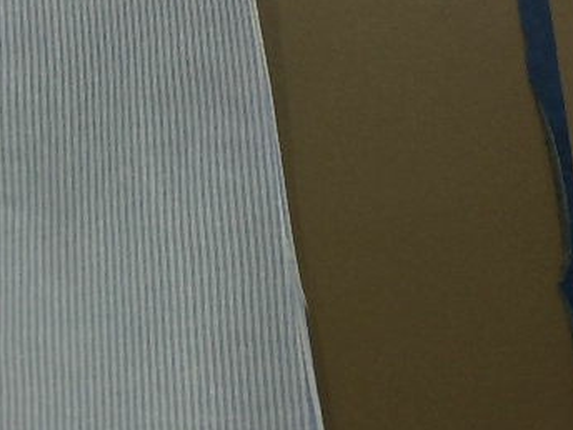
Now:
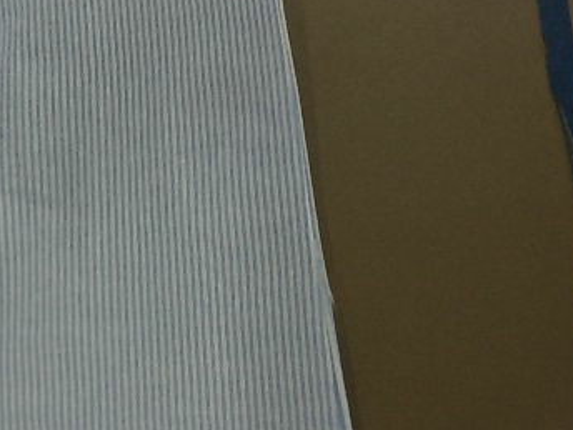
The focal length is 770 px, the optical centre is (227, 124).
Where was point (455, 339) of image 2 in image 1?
[431, 342]
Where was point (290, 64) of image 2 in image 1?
[263, 58]
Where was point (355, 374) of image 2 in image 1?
[328, 378]
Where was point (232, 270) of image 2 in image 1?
[202, 272]
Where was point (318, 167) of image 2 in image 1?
[292, 165]
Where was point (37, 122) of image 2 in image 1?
[0, 118]
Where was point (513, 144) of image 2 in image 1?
[492, 140]
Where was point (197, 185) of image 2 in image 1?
[166, 184]
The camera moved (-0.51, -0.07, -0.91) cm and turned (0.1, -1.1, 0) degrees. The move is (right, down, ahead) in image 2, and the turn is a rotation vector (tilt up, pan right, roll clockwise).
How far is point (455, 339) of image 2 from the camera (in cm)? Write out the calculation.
In image 1: (431, 342)
Lens distortion: small
Without the rotation = (431, 342) rotated by (-0.1, 1.1, 0) degrees = (447, 345)
Disparity in x = 447 - 455 = -8 px, too small to triangulate
Depth ~ 23.9 cm
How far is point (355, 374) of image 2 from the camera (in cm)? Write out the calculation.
In image 1: (328, 378)
Lens distortion: small
Without the rotation = (328, 378) rotated by (-0.1, 1.1, 0) degrees = (343, 380)
Disparity in x = 343 - 355 = -12 px
Pixels from centre = 343 - 227 = 116 px
Depth = (focal length * move right - pixels from centre * move ahead) / disparity = (770 * (-0.51) - 116 * (-0.91)) / (-12) = (-392.7 - (-105.56)) / (-12) = -287.14 / (-12) = 23.9 cm
